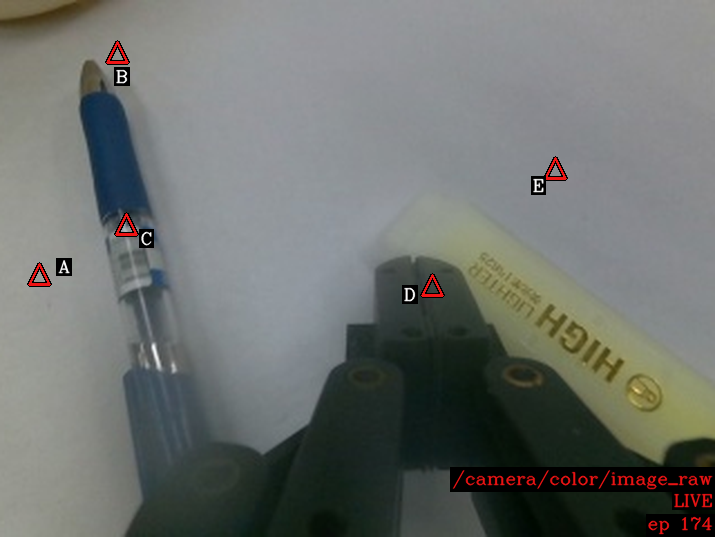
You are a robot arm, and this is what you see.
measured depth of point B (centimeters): 14.9
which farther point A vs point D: point A
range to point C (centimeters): 11.6
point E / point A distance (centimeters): 13.7
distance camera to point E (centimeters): 13.0
